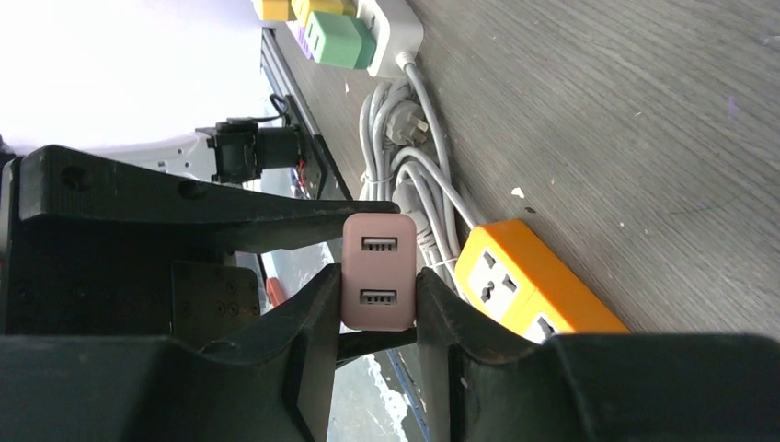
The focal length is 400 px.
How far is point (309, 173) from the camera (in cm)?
59.2
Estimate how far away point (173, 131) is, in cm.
84.7
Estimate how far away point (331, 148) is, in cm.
52.5
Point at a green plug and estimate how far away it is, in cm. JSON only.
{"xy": [339, 40], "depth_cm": 30.2}
